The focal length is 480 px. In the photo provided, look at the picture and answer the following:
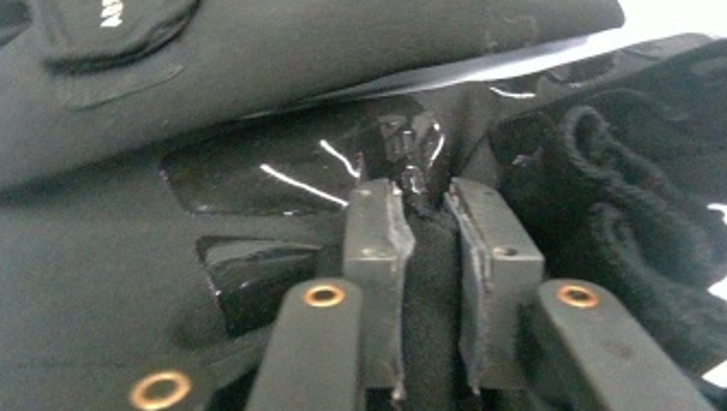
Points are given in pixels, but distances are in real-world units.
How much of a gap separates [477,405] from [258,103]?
73 mm

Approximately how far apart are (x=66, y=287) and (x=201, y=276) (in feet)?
0.086

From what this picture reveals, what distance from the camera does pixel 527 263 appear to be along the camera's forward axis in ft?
0.243

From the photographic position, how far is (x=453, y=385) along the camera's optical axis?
8.8 centimetres

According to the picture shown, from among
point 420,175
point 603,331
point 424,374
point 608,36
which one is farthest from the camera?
point 608,36

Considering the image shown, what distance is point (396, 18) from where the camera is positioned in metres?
0.100

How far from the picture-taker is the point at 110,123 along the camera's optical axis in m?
0.097

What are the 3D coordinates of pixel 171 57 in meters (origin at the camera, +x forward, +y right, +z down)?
(0.114, -0.046, -0.035)

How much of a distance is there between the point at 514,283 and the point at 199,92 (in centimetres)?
8.1

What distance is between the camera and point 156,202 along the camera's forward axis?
0.102 m

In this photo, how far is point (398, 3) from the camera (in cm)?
10.2

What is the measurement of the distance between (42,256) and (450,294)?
81 millimetres

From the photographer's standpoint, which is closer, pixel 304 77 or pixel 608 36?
pixel 304 77

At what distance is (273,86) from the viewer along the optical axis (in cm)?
10.4

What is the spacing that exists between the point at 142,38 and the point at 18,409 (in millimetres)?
81

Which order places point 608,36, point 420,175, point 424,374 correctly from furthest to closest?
point 608,36 > point 420,175 > point 424,374

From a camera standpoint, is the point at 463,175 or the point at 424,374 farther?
the point at 463,175

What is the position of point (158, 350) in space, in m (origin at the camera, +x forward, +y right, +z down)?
(0.093, -0.039, 0.028)

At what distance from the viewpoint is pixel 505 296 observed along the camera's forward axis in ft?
0.247

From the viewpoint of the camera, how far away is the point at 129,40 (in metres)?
0.112

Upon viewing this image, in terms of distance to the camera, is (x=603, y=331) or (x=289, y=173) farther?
(x=289, y=173)

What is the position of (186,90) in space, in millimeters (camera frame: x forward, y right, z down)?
(111, -41, -27)
